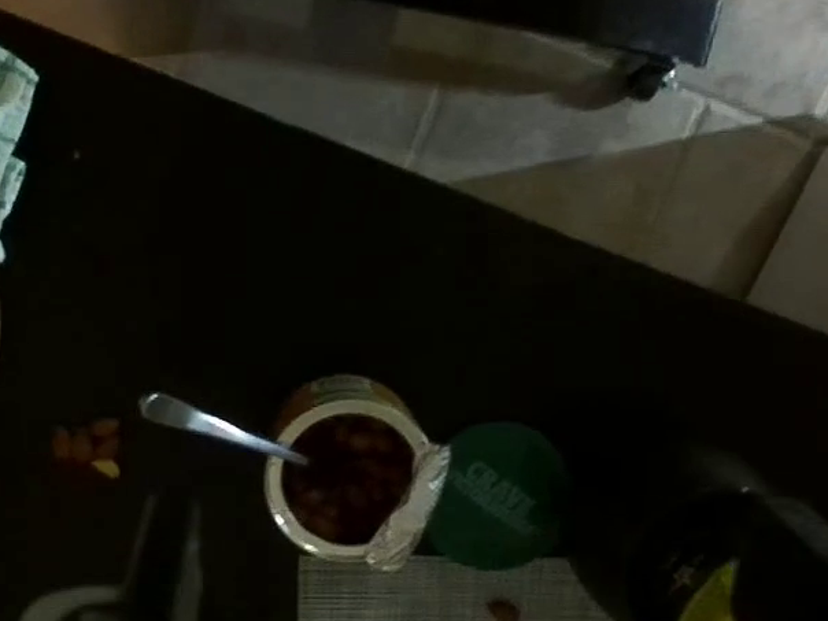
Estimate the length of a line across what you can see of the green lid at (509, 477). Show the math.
True size ~ 8.6 cm
Endpoints: (485, 570), (523, 425)
Size in pixels = sqrt((523 - 485)**2 + (570 - 425)**2) = 150 px
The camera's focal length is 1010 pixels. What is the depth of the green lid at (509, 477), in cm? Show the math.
Depth = focal length * true size / size in pixels = 1010 * 8.6 / 150 = 57.9 cm
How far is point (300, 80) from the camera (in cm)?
120.0
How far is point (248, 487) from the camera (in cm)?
56.7
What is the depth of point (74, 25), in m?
1.185
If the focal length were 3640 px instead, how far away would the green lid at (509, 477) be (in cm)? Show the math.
Depth = focal length * true size / size in pixels = 3640 * 8.6 / 150 = 208.7 cm
